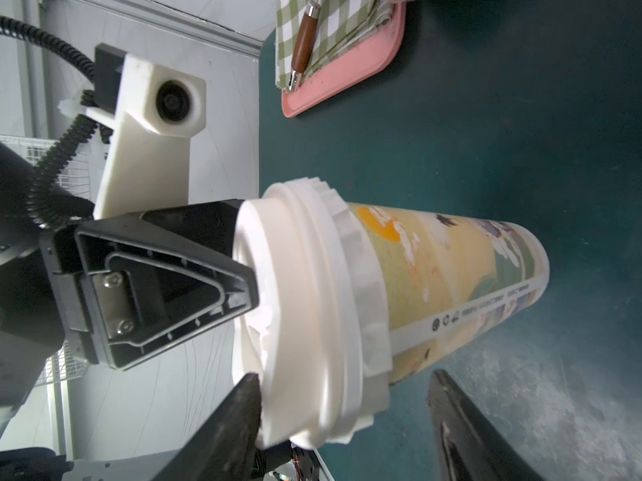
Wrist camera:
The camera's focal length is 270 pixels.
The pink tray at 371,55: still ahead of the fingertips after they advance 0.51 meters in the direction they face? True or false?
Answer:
false
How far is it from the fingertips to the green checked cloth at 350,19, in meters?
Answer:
0.395 meters
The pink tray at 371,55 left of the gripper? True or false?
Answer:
false
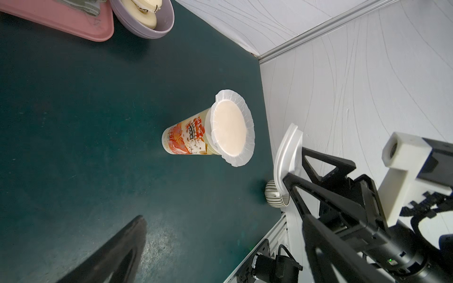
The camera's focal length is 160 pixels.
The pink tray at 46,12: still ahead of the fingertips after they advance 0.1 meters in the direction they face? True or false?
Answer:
true
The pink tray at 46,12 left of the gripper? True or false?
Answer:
true
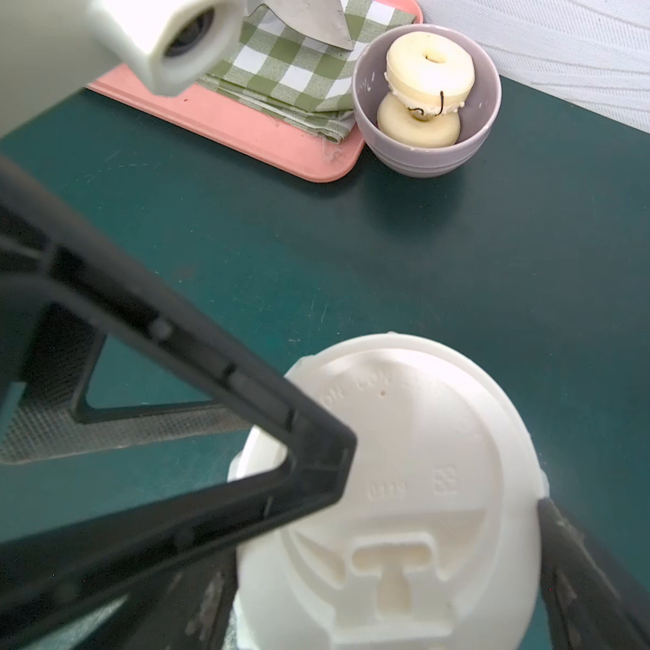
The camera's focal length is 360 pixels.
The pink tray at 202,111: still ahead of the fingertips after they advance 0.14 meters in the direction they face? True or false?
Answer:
true
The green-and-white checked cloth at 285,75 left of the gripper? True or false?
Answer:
true
